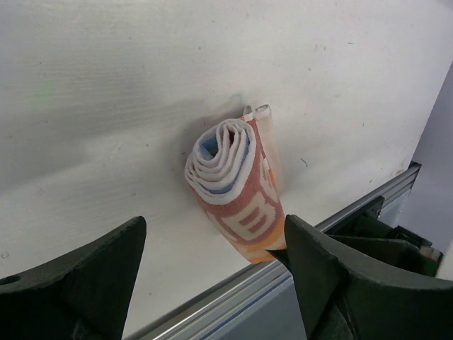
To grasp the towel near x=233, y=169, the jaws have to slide right.
